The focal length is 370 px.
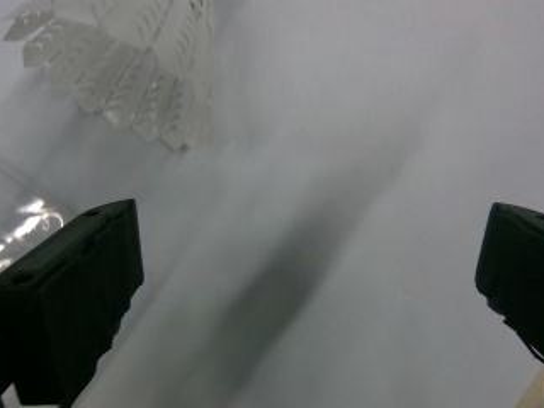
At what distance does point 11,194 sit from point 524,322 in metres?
0.169

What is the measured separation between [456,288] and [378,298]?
0.115 feet

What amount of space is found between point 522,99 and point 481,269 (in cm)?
10.6

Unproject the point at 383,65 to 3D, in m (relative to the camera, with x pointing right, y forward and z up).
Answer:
(0.046, 0.151, 0.057)

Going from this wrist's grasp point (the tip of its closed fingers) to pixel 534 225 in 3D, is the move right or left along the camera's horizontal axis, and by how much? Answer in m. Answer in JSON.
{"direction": "right", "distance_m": 0.044}

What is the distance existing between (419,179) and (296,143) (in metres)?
0.054

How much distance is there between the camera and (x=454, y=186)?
0.156 meters

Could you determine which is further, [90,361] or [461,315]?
[461,315]

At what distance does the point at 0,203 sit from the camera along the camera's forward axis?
0.141m

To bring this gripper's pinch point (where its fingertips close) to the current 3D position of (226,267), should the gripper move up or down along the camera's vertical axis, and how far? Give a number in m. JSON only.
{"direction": "down", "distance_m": 0.024}

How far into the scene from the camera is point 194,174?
0.147 metres

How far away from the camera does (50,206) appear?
0.469ft

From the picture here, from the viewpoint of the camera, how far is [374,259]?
15.5cm

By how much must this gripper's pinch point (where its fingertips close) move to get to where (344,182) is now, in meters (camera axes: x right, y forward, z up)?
(0.019, 0.041, 0.011)

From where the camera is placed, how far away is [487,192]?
15.7cm

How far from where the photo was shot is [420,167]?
0.507 feet

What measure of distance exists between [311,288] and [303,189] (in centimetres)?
4.1

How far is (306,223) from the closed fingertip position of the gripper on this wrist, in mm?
41

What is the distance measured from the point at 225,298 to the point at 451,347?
10.0 cm

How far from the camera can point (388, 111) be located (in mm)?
152

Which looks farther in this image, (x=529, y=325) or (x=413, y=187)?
(x=413, y=187)

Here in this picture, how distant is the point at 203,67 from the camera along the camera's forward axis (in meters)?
0.145

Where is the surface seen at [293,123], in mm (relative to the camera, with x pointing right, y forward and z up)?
(9, 149, 33)

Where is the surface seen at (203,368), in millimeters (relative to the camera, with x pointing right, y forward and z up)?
(-28, 151, -67)

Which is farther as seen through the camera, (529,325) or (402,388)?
(402,388)
